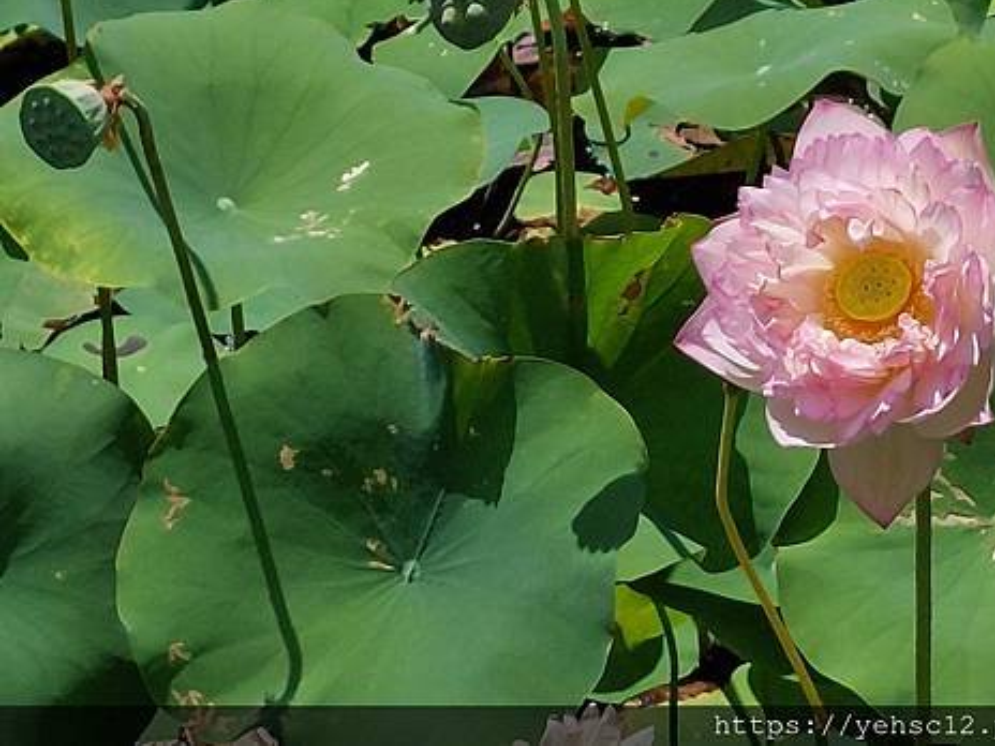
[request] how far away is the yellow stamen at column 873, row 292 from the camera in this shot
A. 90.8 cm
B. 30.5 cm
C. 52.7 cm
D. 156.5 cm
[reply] D. 156.5 cm
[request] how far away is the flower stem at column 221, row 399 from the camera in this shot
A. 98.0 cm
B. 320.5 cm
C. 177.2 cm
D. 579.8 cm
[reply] C. 177.2 cm
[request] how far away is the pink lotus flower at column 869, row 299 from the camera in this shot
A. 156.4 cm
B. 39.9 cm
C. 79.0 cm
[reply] A. 156.4 cm
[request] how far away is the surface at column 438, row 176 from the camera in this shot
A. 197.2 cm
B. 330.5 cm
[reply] A. 197.2 cm
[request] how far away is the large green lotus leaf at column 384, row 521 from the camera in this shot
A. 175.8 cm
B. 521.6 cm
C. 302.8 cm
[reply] A. 175.8 cm
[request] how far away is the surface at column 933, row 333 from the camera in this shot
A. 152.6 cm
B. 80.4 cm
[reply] A. 152.6 cm
